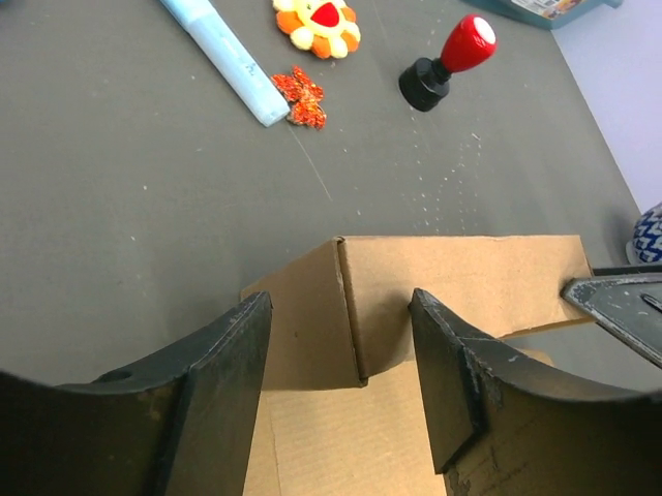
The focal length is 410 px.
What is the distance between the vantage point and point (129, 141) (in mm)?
205

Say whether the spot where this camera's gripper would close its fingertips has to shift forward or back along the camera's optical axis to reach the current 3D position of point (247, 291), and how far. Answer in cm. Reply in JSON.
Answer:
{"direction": "forward", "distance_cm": 5.4}

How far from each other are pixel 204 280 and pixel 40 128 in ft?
0.334

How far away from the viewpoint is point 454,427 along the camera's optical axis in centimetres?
8.9

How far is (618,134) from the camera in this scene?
588 mm

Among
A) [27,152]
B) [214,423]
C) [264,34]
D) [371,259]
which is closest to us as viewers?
[214,423]

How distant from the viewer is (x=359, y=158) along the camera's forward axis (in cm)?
29.3

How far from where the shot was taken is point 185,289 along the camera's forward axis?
0.196m

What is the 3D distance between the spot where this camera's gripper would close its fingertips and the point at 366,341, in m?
0.021

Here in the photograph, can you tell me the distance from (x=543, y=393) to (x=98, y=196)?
199mm

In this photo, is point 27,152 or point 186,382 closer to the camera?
point 186,382

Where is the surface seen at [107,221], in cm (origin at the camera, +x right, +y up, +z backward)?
(-10.7, 1.3, -18.7)

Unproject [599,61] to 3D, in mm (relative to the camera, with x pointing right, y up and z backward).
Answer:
(397, 283, -603)

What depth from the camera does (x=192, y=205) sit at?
0.697 feet

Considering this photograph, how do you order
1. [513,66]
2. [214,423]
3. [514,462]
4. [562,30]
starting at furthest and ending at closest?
[562,30] > [513,66] > [214,423] > [514,462]

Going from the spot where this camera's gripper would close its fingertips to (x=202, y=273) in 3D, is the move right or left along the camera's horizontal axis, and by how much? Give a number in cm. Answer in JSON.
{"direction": "left", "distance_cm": 6.9}

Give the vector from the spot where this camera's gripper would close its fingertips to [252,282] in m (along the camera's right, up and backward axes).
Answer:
(-0.046, 0.001, -0.067)

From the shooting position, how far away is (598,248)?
1.499 ft

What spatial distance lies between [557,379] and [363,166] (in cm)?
23.8

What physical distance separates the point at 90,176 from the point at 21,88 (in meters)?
0.050

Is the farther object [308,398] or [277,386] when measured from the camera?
[308,398]

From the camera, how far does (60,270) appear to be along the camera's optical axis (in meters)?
0.171

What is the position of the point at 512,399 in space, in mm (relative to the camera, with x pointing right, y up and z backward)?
(26, -22, -59)

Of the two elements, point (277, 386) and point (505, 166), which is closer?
point (277, 386)

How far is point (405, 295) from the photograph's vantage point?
0.494 feet

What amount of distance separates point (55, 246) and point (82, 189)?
0.030 meters

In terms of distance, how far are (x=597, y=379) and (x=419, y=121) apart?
28.5cm
